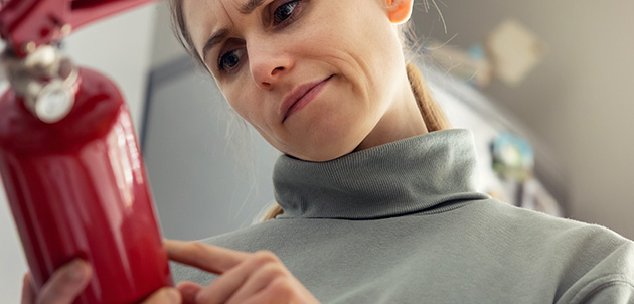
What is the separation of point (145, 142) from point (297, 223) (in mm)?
1108

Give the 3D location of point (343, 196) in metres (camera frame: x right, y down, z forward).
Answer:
(0.03, 0.05, 0.96)

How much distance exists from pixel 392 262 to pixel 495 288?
0.11 m

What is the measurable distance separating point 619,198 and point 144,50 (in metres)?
1.46

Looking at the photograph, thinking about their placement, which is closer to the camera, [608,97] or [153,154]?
[153,154]

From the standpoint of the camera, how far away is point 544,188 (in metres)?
2.54

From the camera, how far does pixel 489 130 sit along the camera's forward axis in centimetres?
217

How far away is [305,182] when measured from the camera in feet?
3.23

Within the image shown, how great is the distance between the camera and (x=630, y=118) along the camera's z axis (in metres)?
2.54

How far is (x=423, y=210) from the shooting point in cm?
92

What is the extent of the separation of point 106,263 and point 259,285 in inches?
4.2

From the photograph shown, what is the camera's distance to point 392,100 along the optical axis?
1010 millimetres

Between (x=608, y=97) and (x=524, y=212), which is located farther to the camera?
(x=608, y=97)

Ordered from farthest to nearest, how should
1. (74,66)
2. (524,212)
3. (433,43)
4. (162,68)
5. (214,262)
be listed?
(433,43) > (162,68) > (524,212) > (214,262) > (74,66)

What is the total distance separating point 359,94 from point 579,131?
1908 millimetres

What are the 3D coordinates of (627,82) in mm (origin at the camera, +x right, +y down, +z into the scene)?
(941, -212, 2568)

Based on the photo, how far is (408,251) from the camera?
2.81 ft

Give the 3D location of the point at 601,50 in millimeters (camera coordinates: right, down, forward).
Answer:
(884, -315, 2633)

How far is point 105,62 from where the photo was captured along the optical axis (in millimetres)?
1818

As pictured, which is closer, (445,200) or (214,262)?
(214,262)

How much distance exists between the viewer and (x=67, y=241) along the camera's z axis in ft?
1.70

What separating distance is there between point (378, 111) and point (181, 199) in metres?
1.08

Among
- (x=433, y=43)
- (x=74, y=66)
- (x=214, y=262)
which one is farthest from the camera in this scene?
(x=433, y=43)
